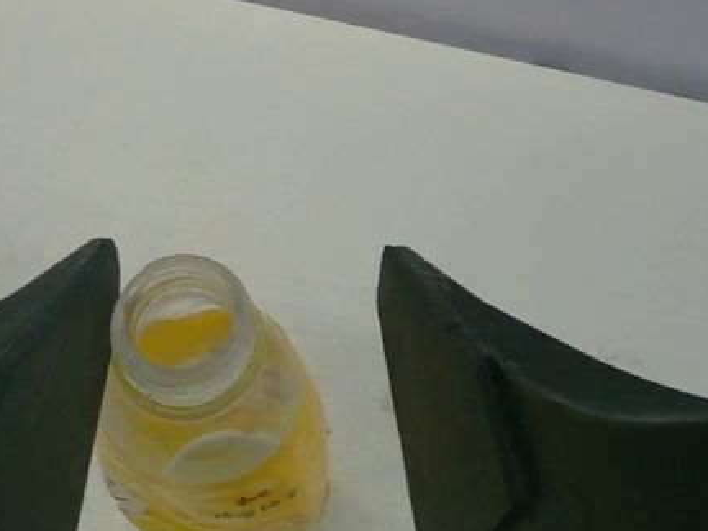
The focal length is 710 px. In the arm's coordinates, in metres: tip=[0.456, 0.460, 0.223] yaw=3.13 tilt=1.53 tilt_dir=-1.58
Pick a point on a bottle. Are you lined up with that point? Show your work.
Bottle: pixel (212, 422)
Where the gripper would land if lowered vertically: (238, 496)
Offset right in the image ≈ -0.008 m
Offset up in the image ≈ -0.026 m, after correcting for the viewing angle (in raw pixels, the point is above the landing spot)
Image right, in the arm's axes = (cos(yaw), sin(yaw)) = (cos(3.13), sin(3.13)) = (-1.000, 0.012)
Image up, in the arm's axes = (-sin(yaw), cos(yaw)) = (-0.012, -1.000)
Move = offset right * image right + offset up * image up = -0.008 * (-1.000, 0.012) + (-0.026) * (-0.012, -1.000) = (0.008, 0.026) m
New position = tip + move = (0.456, 0.460) + (0.008, 0.026) = (0.464, 0.486) m
Length of the move = sqrt(0.008^2 + 0.026^2) = 0.027 m
Lined up (within 0.02 m)? 0.027 >= 0.02, so no
